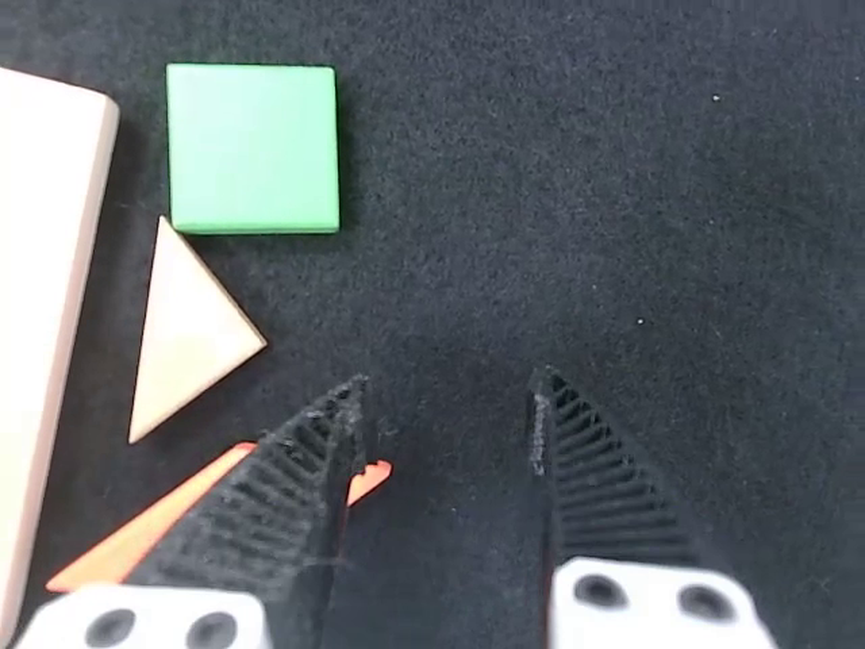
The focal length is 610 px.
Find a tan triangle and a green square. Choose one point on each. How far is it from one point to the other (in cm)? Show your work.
Tan triangle: pixel (199, 334), depth ~ 13.4 cm
Green square: pixel (250, 127), depth ~ 13.5 cm
Gap in the image plane ~ 4.7 cm
Depth gap = 13.5 - 13.4 = 0.1 cm
Straight-line distance = sqrt(gap in the image plane**2 + depth gap**2) = sqrt(4.7**2 + 0.1**2) = 4.7 cm
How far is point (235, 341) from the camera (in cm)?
13.5
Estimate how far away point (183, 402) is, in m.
0.134
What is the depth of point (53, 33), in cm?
13.5
